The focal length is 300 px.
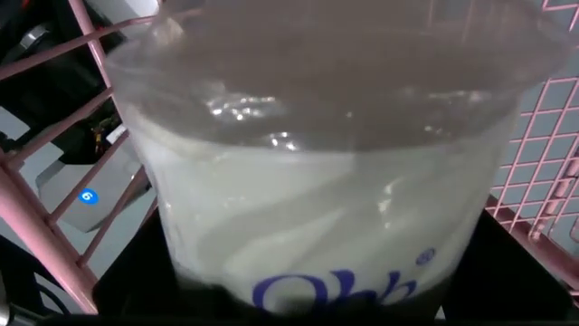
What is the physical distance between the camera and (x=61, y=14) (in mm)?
517

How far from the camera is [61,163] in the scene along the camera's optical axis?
2.265ft

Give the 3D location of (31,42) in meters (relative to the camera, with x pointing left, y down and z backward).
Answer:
(0.464, -0.226, -0.538)

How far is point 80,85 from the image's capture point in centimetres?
62.0

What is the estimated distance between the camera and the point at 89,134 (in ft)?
2.36

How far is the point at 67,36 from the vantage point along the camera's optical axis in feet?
1.79

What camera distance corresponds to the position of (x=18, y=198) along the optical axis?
0.10 m

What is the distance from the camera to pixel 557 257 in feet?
0.96

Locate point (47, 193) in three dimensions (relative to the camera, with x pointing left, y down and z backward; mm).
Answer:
(538, 63, -667)

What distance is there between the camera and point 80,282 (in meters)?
0.12

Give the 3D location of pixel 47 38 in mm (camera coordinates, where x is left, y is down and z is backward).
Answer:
(439, -235, -543)

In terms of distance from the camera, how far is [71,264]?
11.9cm
